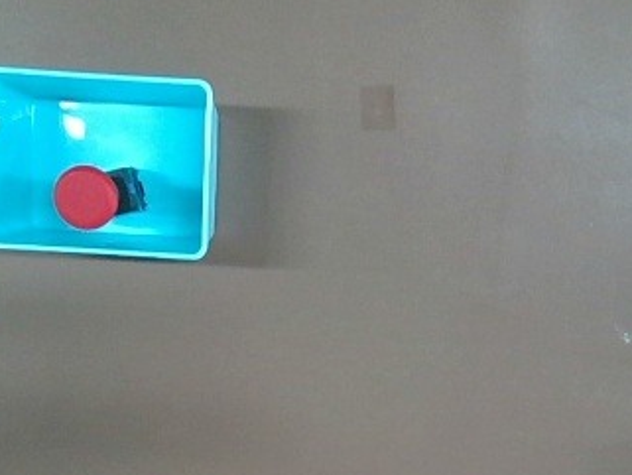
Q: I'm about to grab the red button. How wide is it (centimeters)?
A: 3.8 centimeters
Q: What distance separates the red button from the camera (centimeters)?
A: 46.2 centimeters
